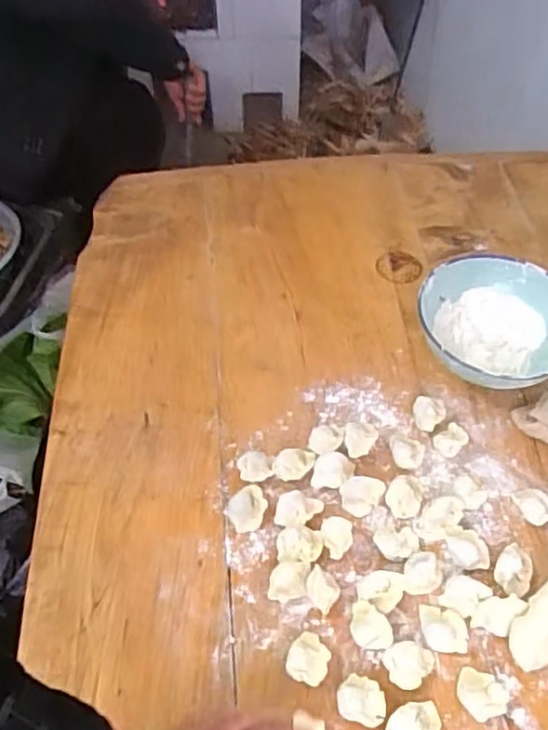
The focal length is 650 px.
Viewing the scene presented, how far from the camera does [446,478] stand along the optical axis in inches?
25.16

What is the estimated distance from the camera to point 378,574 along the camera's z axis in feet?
1.818

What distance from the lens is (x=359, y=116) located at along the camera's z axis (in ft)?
6.940

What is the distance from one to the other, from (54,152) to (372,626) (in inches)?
61.91

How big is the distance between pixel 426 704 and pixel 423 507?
0.181 meters

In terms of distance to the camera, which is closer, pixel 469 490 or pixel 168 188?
pixel 469 490

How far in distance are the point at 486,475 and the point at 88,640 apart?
40.8cm

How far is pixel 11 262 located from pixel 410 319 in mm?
1008

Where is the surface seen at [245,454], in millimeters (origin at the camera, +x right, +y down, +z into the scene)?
(-28, 93, 657)

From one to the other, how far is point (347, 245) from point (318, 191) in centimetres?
9.9

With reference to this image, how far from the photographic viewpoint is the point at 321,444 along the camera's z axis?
25.69 inches

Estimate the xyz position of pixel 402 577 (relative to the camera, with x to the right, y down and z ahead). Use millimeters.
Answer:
(115, 191, 554)

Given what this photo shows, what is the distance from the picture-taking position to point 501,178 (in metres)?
0.954

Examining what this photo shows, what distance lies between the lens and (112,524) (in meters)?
0.619

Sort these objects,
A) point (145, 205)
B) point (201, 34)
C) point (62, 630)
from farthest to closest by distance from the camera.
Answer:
point (201, 34), point (145, 205), point (62, 630)

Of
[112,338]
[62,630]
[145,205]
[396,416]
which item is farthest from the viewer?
[145,205]

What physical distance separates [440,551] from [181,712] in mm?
269

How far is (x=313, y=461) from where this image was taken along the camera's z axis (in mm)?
651

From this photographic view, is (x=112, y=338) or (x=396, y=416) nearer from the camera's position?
(x=396, y=416)

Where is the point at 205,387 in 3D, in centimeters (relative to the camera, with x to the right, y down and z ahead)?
(-7.4, 2.9, 73.5)

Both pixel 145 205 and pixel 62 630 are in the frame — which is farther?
pixel 145 205

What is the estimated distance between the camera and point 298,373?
734 mm

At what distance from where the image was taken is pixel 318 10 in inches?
89.42
